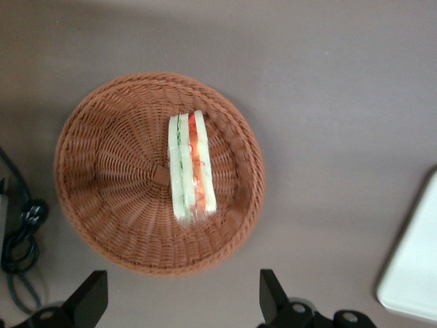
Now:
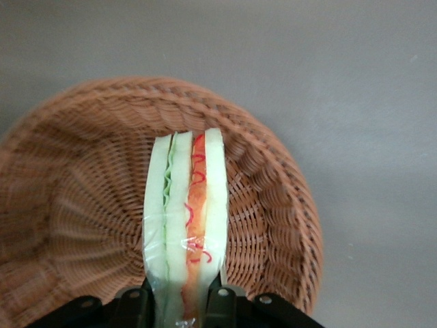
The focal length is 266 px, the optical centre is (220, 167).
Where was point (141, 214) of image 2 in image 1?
[155, 157]
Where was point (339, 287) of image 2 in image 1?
[284, 203]
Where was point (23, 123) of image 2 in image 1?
[85, 101]
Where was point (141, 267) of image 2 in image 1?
[156, 191]
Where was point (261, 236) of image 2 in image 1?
[231, 170]
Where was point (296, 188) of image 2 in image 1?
[247, 136]
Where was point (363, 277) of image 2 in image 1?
[299, 197]
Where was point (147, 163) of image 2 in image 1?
[158, 125]
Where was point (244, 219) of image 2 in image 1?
[220, 159]
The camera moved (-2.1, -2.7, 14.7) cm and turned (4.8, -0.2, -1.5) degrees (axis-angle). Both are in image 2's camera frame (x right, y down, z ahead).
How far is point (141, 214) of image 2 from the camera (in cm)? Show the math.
In image 1: (155, 157)
Lens distortion: small
Without the rotation = (155, 157) rotated by (-4.8, 0.2, 1.5) degrees = (156, 178)
Disparity in y = 178 - 214 = -36 px
Pixels from centre = 178 - 167 = 11 px
Depth = (focal length * move down - pixels from centre * move ahead) / disparity = (266 * (-2.7) - 11 * 14.7) / (-36) = (-718.2 - 161.7) / (-36) = -879.9 / (-36) = 24.4 cm
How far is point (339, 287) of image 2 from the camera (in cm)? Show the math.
In image 1: (284, 203)
Lens distortion: small
Without the rotation = (284, 203) rotated by (-4.8, 0.2, 1.5) degrees = (285, 228)
Disparity in y = 228 - 287 = -59 px
Pixels from centre = 228 - 167 = 61 px
Depth = (focal length * move down - pixels from centre * move ahead) / disparity = (266 * (-2.7) - 61 * 14.7) / (-59) = (-718.2 - 896.7) / (-59) = -1614.9 / (-59) = 27.4 cm
